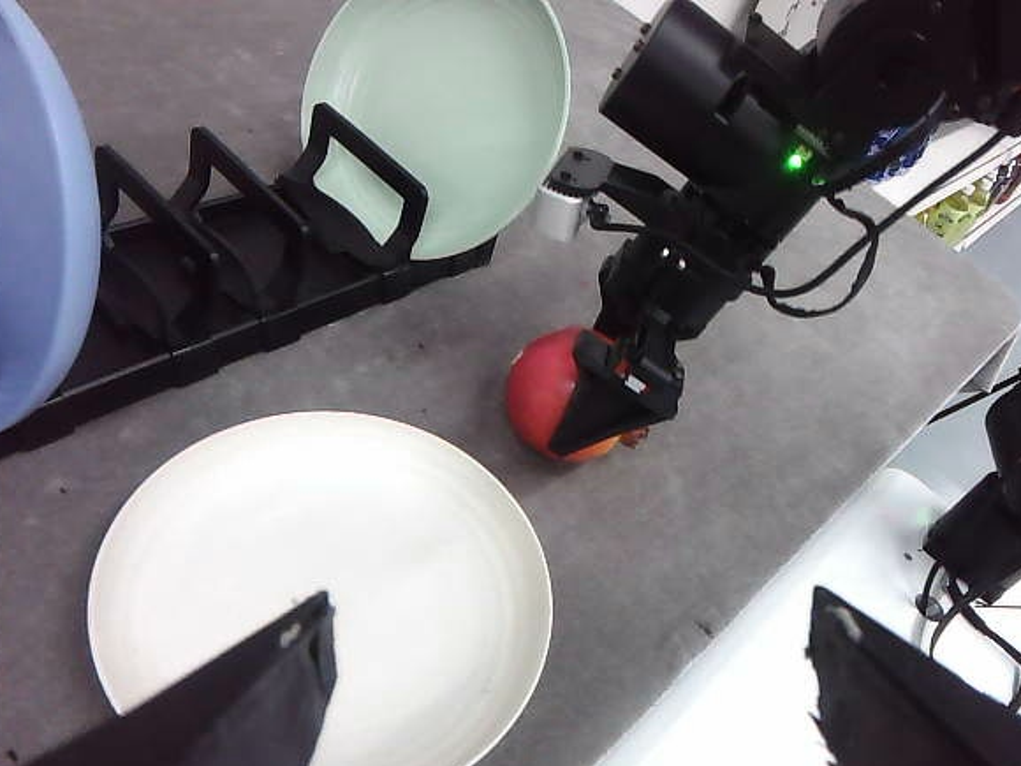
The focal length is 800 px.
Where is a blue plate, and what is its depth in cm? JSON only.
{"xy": [23, 212], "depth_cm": 35.7}
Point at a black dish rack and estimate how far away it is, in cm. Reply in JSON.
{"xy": [219, 265], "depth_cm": 41.3}
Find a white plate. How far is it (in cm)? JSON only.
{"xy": [358, 546], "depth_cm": 40.9}
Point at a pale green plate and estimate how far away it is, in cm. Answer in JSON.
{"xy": [448, 115], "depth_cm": 55.4}
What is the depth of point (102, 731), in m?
0.084
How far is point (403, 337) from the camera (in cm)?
52.4
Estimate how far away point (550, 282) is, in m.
0.612
